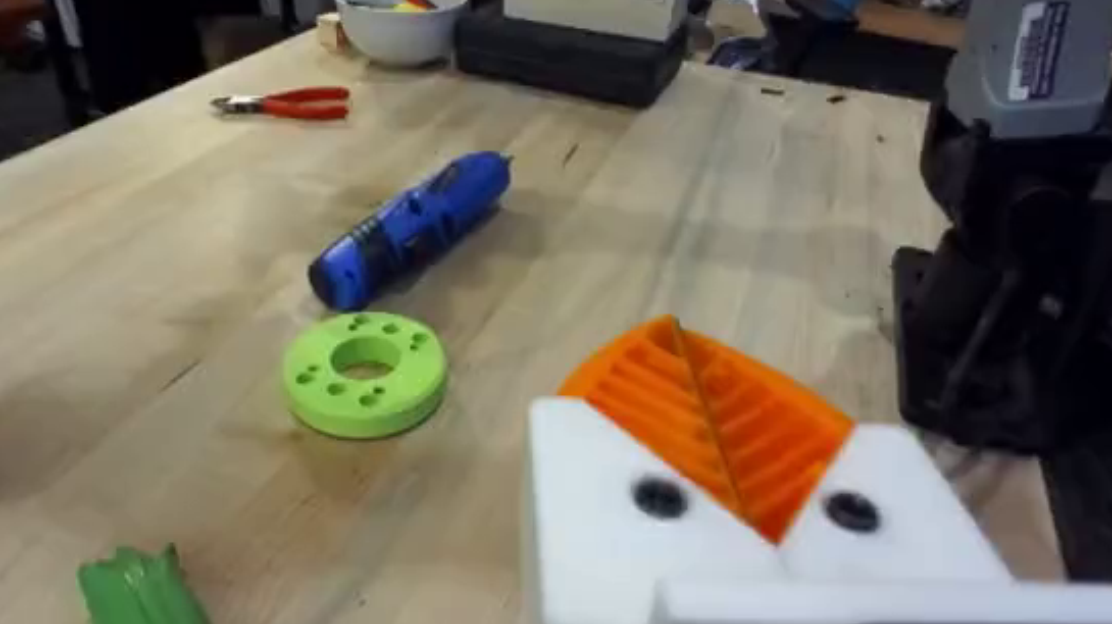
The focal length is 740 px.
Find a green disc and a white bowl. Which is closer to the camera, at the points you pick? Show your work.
Green disc: at (366, 359), depth: about 42.8 cm
White bowl: at (402, 39), depth: about 81.7 cm
Comparison: 42.8 < 81.7
Closer to the camera: green disc
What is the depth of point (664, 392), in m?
0.145
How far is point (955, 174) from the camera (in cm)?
39.0
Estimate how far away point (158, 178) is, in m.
0.613
